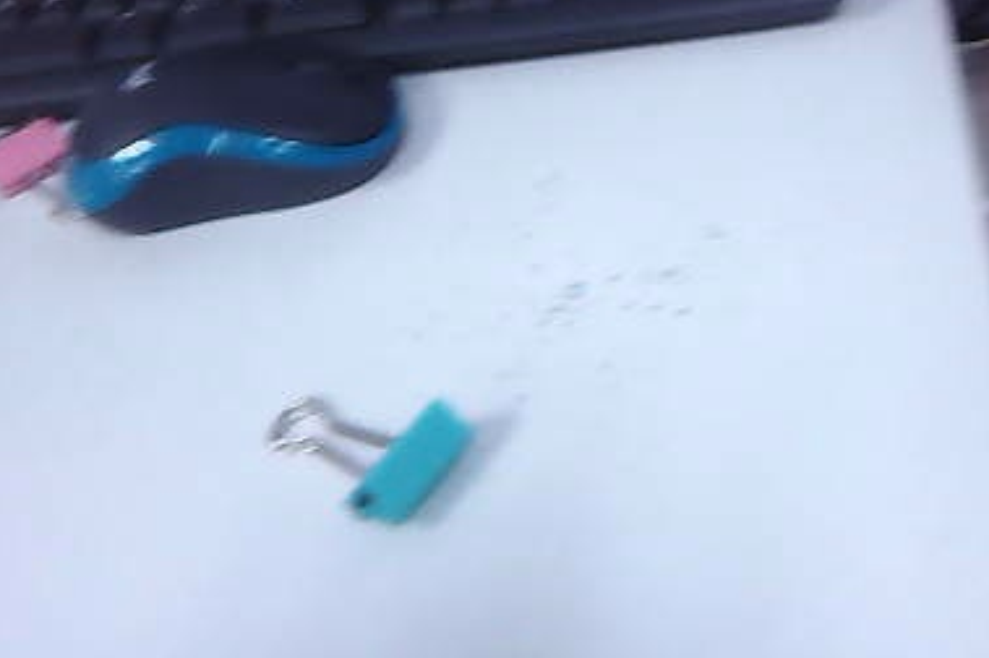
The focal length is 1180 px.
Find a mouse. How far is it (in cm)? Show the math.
Location: (199, 137)
Edge pixels: (69, 161), (398, 100)
Apparent size = sqrt((398 - 69)^2 + (161 - 100)^2) = 335 px
Physical size ≈ 9.2 cm
Depth = focal length * physical size / apparent size = 1180 * 9.2 / 335 = 32.4 cm
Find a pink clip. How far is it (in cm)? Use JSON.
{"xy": [19, 157], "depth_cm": 37.9}
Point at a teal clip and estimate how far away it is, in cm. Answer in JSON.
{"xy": [413, 463], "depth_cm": 24.4}
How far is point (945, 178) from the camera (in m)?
0.296
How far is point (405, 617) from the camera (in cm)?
22.9
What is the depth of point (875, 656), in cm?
20.5
